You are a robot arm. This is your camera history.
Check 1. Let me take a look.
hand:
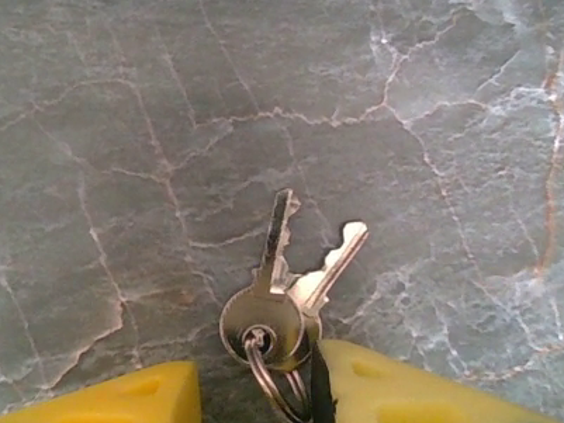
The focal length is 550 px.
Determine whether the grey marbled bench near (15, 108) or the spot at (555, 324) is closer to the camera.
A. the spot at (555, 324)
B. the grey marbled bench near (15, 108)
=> B. the grey marbled bench near (15, 108)
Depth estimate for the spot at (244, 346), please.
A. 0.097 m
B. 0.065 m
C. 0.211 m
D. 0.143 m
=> A. 0.097 m
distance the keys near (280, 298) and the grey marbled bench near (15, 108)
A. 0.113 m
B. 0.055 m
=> B. 0.055 m
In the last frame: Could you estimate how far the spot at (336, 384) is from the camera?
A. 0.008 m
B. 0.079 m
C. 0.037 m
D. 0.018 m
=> B. 0.079 m
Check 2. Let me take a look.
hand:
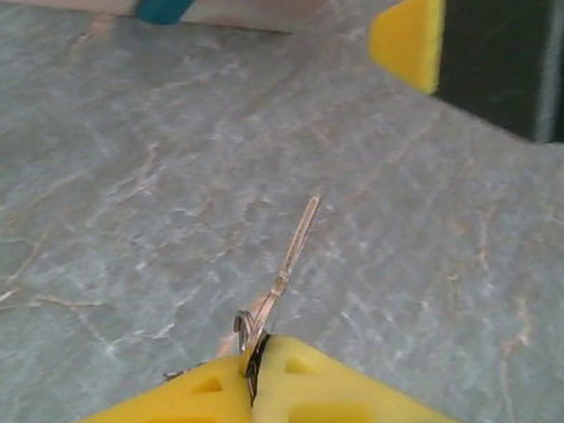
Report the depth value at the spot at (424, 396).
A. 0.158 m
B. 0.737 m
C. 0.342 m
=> C. 0.342 m
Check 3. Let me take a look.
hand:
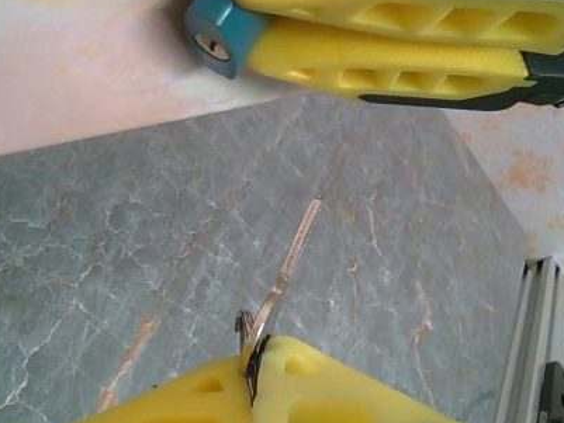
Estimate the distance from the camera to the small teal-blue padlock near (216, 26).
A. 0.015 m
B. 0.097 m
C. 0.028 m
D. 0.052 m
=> B. 0.097 m
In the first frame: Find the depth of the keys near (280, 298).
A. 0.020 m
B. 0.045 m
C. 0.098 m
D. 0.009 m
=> C. 0.098 m
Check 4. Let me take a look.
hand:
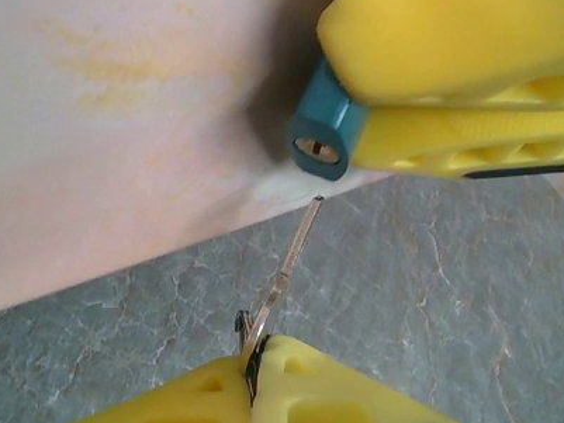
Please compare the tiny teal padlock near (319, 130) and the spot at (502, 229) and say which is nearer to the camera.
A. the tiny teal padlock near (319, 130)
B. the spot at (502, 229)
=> A. the tiny teal padlock near (319, 130)
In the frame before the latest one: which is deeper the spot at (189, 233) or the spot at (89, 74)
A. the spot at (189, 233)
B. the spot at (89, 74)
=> A. the spot at (189, 233)
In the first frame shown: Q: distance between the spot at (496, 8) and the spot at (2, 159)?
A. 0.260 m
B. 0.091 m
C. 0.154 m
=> B. 0.091 m
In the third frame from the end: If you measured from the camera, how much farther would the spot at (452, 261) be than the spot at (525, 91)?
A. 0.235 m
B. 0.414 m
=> A. 0.235 m
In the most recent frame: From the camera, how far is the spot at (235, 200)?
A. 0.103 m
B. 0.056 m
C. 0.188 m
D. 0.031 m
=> A. 0.103 m
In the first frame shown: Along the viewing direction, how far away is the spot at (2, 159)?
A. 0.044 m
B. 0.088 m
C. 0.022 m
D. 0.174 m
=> B. 0.088 m
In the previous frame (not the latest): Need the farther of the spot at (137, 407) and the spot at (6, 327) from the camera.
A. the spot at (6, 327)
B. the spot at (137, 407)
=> A. the spot at (6, 327)
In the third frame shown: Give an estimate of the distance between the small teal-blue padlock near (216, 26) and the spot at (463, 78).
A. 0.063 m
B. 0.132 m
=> A. 0.063 m
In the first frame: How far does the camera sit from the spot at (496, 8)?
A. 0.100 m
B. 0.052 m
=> A. 0.100 m
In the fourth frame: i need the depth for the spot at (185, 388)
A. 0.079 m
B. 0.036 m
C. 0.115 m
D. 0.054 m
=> A. 0.079 m
